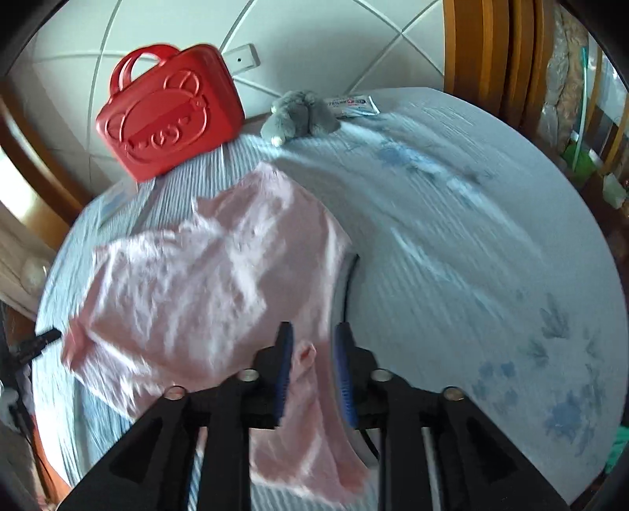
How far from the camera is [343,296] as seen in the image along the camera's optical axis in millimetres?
246

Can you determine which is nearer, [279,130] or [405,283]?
[405,283]

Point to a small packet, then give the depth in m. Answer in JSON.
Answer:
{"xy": [354, 105], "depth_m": 0.405}

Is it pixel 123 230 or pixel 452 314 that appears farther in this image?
pixel 123 230

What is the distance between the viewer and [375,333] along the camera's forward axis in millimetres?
221

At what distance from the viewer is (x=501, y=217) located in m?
0.25

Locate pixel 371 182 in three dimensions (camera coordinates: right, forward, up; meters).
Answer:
(0.083, 0.315, 0.116)

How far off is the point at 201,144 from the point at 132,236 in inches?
9.26

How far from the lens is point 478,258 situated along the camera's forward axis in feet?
0.76

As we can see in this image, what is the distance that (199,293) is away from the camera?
0.28 m

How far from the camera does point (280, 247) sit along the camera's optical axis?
0.940ft

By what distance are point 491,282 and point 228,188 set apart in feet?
1.31

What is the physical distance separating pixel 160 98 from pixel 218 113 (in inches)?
4.93

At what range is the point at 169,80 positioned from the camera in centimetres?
27.9

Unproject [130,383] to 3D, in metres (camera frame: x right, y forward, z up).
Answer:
(-0.244, 0.232, -0.158)

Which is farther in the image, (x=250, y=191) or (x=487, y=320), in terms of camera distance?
(x=250, y=191)

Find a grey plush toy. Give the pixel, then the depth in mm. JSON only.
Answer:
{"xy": [299, 114], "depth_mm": 371}

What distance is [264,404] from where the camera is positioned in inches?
2.68

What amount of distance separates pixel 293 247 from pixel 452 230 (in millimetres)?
193
